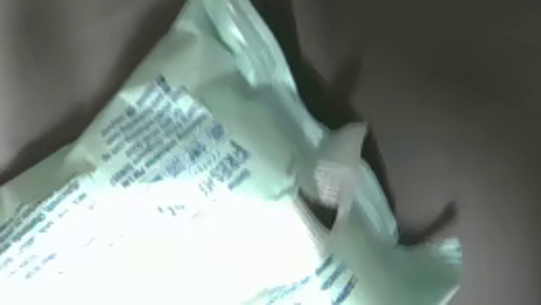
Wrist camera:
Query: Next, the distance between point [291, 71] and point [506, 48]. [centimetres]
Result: 4.7 cm
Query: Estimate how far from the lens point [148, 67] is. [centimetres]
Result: 13.5 cm
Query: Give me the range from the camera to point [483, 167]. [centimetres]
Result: 15.9 cm
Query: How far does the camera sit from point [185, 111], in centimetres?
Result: 13.3 cm
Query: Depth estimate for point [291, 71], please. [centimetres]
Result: 15.0 cm
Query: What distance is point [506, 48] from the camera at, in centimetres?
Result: 15.5 cm
